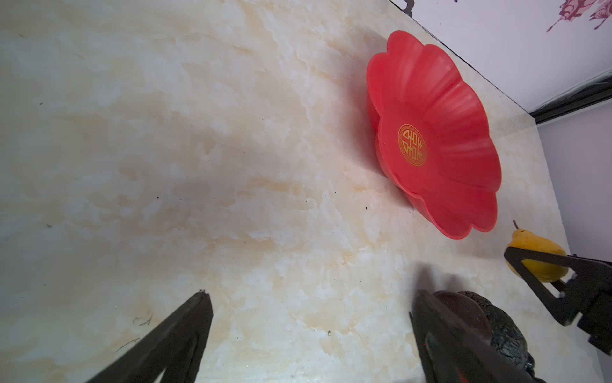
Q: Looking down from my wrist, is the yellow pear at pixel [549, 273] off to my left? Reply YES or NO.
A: NO.
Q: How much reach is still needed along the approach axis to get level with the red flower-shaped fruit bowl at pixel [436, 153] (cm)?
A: 24.9 cm in the pointing direction.
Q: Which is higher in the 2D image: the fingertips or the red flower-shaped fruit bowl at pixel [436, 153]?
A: The red flower-shaped fruit bowl at pixel [436, 153] is higher in the 2D image.
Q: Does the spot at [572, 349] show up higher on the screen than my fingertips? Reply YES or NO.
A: NO.
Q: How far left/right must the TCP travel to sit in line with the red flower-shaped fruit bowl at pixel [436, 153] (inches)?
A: Close to 7.7 in to the right.
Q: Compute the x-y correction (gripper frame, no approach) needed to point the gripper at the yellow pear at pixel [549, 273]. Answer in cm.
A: Go 28.0 cm to the right and 11.2 cm down.
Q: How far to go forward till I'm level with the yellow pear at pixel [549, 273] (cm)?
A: 11.5 cm or so.
